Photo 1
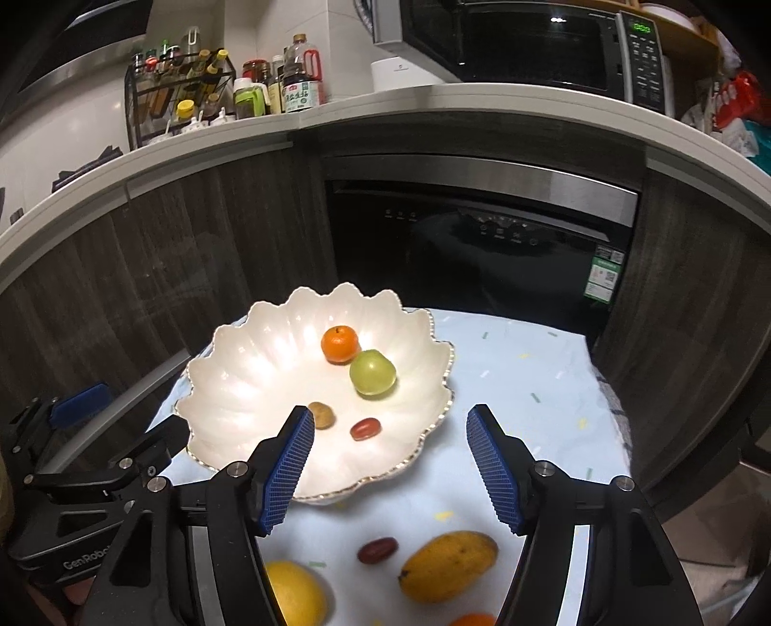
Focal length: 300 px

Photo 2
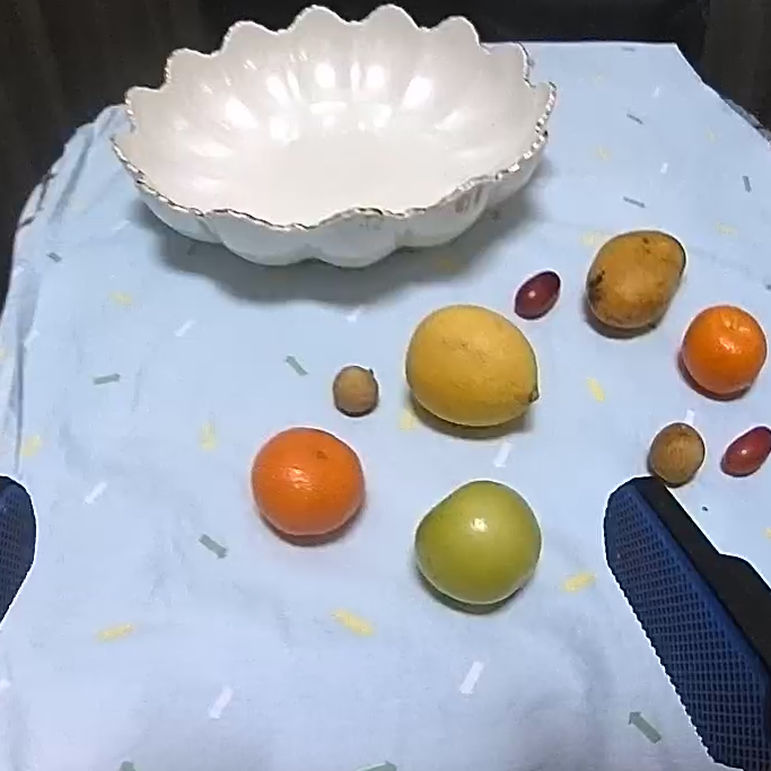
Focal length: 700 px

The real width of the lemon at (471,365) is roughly 58 millimetres.
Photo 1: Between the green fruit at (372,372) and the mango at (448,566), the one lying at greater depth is the green fruit.
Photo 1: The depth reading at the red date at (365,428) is 270 millimetres.
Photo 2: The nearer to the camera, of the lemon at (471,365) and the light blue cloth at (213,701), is the light blue cloth.
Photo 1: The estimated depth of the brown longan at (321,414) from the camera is 276 millimetres.
